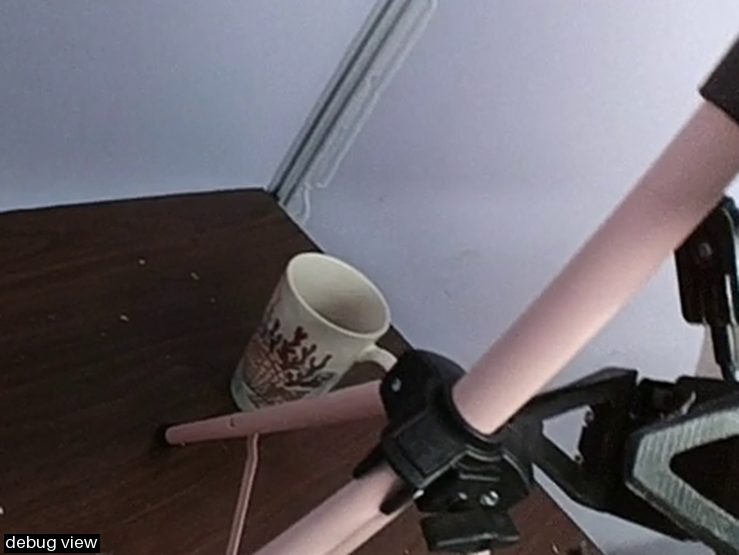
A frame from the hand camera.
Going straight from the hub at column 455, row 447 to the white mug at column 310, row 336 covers 289 mm.
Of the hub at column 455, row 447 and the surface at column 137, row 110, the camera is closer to the hub at column 455, row 447.
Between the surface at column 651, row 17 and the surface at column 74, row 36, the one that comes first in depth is the surface at column 74, row 36.
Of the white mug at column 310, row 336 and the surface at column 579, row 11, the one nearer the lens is the white mug at column 310, row 336.
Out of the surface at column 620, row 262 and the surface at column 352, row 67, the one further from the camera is the surface at column 352, row 67.
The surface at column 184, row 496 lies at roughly 418 mm from the camera.
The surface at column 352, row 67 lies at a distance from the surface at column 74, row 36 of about 395 mm.
